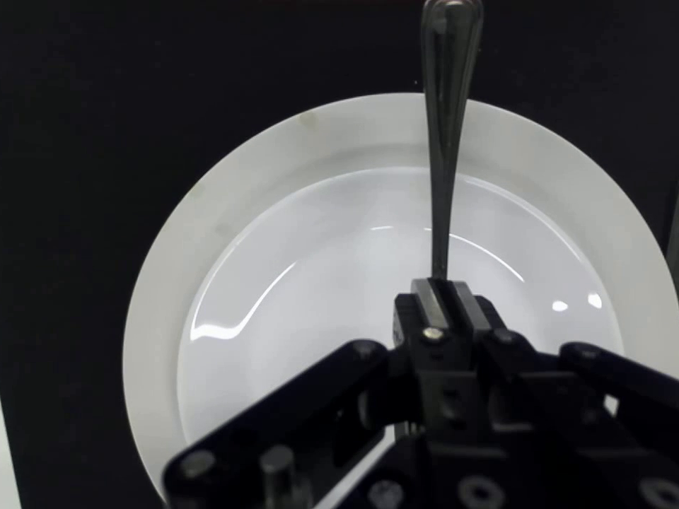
How far off is point (77, 191) from whoever took this picture?
Options: 24.2 cm | 15.7 cm
24.2 cm
So how far away from us is point (276, 316) in this picture?
Options: 35.5 cm | 81.8 cm | 53.9 cm | 23.4 cm
23.4 cm
Roughly how far is point (276, 316) from point (102, 43) in the actual scene?
Options: 14.1 cm | 7.1 cm
14.1 cm
how about point (83, 146), is it farther than 40 cm from the camera
Options: No | Yes
No
